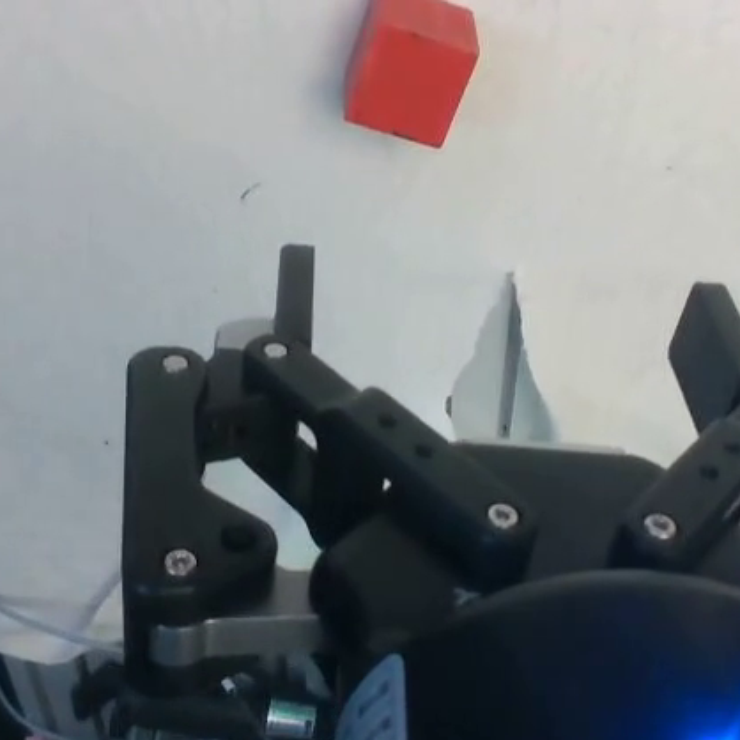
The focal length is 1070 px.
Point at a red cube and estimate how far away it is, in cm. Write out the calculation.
Position in the image: (416, 53)
Edges: (356, 48), (466, 83)
Span in the image = √((466 - 356)² + (83 - 48)²) = 115 px
True span ≈ 5.3 cm
Distance from the camera = focal length × true span / span in the image = 1070 × 5.3 / 115 = 49.3 cm
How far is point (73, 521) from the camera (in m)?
0.757
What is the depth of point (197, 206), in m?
0.590
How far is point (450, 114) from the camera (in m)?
0.502
